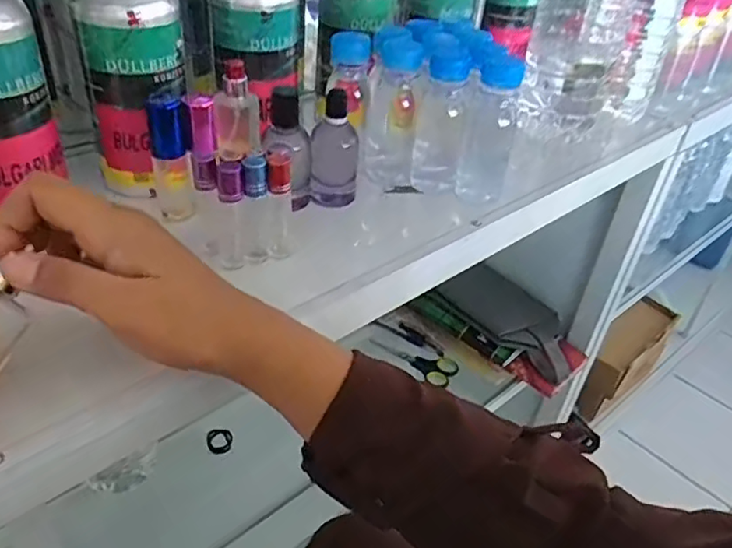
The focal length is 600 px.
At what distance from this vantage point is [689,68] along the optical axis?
1.049 metres

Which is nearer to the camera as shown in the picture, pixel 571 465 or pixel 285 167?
pixel 571 465

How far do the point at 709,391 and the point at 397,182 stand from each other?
54.26 inches

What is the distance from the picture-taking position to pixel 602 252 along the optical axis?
819mm

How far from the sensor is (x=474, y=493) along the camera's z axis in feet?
1.006

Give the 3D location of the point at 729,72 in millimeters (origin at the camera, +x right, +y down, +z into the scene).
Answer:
(725, -402, 1193)

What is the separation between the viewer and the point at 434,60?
46.7 centimetres

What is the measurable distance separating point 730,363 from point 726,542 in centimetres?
163.3

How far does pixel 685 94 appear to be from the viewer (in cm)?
111.4

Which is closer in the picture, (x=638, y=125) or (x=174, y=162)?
(x=174, y=162)

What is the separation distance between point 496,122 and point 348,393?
0.265 metres

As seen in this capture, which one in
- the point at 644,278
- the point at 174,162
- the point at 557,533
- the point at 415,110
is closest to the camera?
the point at 557,533

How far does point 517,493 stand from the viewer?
0.309 meters

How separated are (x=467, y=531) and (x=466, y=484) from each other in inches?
0.89

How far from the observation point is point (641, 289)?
4.122 feet

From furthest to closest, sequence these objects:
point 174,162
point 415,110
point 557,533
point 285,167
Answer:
point 415,110
point 174,162
point 285,167
point 557,533

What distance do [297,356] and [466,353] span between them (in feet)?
1.880

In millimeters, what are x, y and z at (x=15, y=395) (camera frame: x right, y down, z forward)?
(-374, 130, 638)

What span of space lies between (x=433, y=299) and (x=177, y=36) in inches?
22.23

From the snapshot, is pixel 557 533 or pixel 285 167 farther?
pixel 285 167

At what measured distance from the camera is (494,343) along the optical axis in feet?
2.741

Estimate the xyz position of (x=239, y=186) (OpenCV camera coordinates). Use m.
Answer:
(-0.081, -0.056, 0.381)

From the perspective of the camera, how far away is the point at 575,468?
33.6 cm
